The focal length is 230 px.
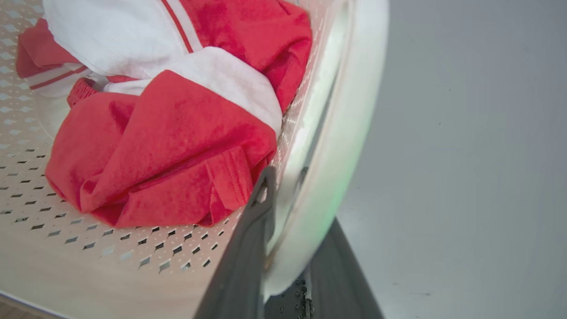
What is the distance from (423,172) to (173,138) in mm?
247

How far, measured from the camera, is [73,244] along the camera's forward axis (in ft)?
0.492

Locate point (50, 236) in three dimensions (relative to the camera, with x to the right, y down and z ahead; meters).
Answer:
(-0.156, 0.052, 0.148)

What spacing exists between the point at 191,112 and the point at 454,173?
270 mm

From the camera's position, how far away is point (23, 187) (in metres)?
0.169

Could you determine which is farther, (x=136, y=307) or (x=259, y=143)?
(x=259, y=143)

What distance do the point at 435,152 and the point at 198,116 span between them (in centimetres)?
24.0

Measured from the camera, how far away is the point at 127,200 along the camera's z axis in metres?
0.179

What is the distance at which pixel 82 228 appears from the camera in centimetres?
16.4

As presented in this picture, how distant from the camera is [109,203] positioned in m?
0.175

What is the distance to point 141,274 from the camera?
145mm

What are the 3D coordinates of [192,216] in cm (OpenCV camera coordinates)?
(-7.3, 4.6, 18.6)

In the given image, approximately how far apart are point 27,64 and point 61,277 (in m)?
0.193

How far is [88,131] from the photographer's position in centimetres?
17.3

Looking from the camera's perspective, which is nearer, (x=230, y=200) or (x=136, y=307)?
(x=136, y=307)

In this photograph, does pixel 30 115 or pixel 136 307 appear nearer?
pixel 136 307

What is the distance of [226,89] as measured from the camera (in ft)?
0.568

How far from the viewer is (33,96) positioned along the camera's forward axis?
20.4 cm

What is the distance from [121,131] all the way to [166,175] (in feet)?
0.150

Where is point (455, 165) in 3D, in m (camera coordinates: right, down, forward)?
(0.186, 0.007, 0.248)

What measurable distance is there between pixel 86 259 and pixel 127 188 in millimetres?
52
